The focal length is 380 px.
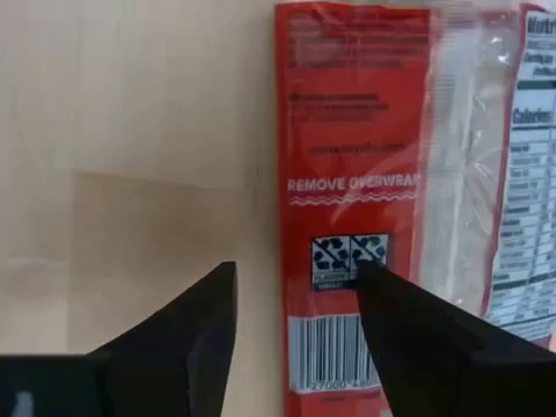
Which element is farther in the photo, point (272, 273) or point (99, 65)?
point (272, 273)

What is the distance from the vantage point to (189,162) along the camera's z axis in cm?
12.1

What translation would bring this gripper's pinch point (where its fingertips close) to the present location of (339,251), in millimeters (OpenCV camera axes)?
(11, -6, 3)

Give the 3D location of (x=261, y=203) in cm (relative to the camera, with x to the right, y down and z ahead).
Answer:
(-0.6, -0.2, 12.9)

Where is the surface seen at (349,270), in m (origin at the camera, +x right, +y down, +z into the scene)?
(0.021, 0.019, 0.114)

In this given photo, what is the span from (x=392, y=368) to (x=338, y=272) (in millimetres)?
34

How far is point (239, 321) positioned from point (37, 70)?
0.104 meters

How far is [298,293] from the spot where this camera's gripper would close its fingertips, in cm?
0.9

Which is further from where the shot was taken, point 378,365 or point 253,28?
point 253,28

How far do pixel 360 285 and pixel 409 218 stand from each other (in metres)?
0.028

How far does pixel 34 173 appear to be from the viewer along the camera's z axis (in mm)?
111

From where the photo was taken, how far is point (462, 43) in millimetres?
109

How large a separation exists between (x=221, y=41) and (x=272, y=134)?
1.28 inches

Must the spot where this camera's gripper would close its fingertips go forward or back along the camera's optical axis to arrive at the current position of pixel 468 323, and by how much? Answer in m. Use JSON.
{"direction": "back", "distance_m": 0.040}

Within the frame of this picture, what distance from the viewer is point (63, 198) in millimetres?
114

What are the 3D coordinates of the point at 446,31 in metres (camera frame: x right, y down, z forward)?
(0.048, -0.050, 0.107)

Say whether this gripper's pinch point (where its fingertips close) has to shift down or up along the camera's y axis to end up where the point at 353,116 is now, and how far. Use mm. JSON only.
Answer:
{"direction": "up", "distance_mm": 45}

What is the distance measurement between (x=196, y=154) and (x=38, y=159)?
0.154 ft

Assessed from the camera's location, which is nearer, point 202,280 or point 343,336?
point 202,280

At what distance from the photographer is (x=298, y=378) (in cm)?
12.2

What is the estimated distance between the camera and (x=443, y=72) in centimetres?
10.9

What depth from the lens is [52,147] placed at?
110 millimetres

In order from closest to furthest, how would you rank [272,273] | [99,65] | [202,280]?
[202,280] → [99,65] → [272,273]

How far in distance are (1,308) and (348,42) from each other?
0.443 feet

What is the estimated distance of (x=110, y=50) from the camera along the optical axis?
0.107 m

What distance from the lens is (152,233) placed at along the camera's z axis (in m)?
0.124

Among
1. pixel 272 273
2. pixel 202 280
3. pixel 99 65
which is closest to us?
pixel 202 280
